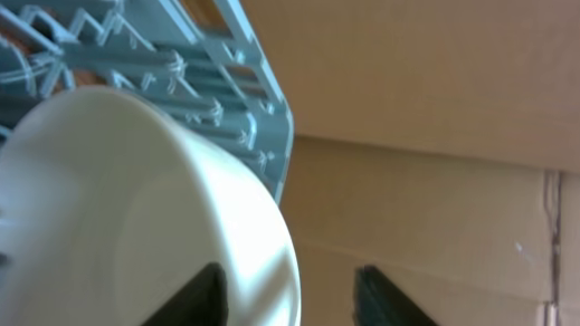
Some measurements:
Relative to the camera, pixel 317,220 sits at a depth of 62.2 centimetres.
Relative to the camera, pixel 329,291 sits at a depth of 58.5 centimetres.
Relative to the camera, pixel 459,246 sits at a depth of 56.7 centimetres.
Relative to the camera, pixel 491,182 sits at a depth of 58.4 centimetres.
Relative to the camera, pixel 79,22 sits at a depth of 20.8 centimetres.
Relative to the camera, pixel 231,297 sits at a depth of 9.1 centimetres.
